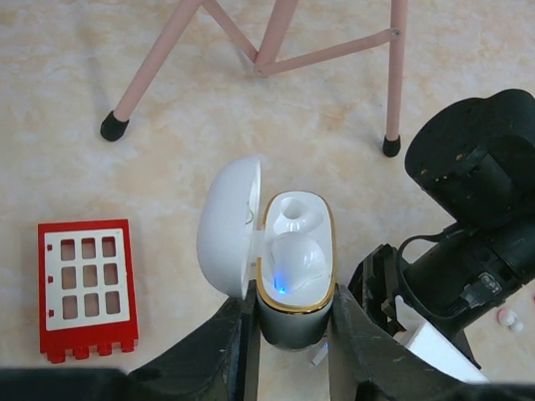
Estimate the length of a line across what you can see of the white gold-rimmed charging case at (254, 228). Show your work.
Physical span ≈ 4.8 cm
Endpoints: (211, 185), (330, 304)
Span in pixels = √((330 - 211)² + (304 - 185)²) = 168 px
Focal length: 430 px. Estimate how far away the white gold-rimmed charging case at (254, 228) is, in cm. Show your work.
Depth = focal length × physical span / span in pixels = 430 × 4.8 / 168 = 12.3 cm
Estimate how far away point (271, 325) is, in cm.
12.3
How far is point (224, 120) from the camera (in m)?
0.447
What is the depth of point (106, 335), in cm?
30.5
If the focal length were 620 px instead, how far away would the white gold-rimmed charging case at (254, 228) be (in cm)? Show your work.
Depth = focal length × physical span / span in pixels = 620 × 4.8 / 168 = 17.7 cm
